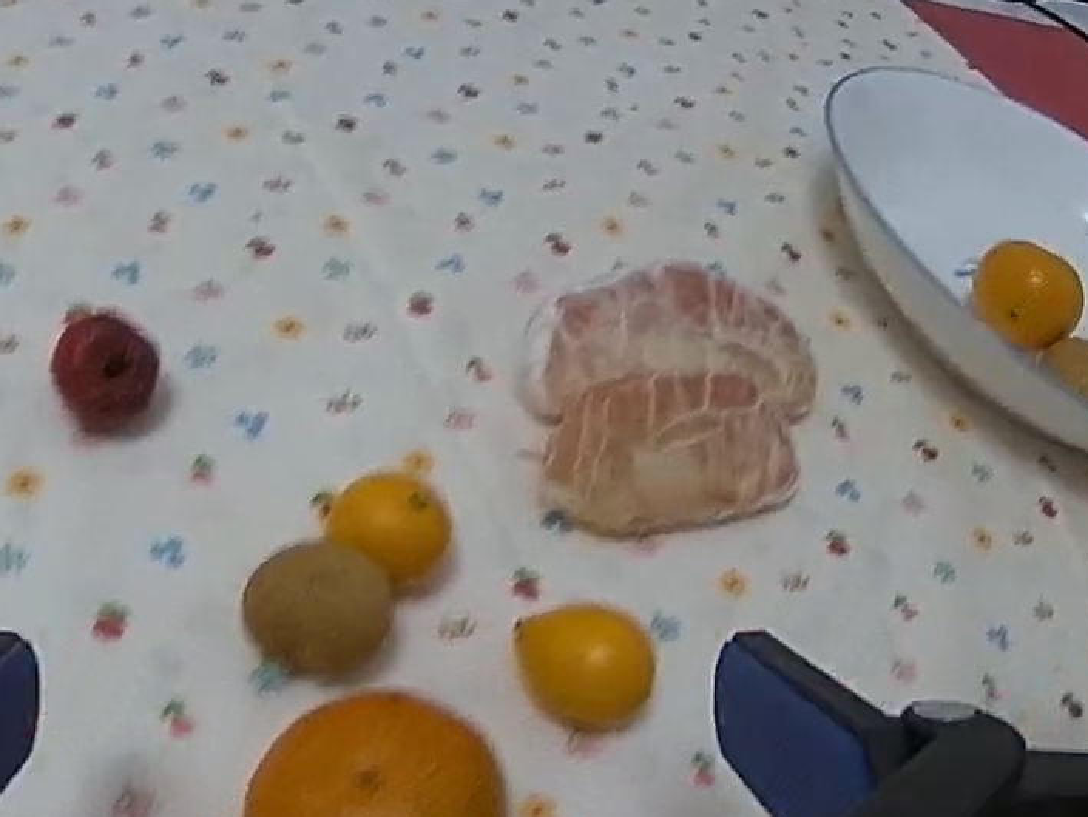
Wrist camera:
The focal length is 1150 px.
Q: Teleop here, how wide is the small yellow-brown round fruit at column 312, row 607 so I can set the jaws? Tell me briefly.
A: My estimate is 2.8 centimeters.
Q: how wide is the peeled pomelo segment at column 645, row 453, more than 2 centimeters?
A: yes
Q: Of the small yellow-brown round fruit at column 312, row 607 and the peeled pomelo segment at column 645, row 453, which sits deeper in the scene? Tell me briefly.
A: I'd go with the peeled pomelo segment.
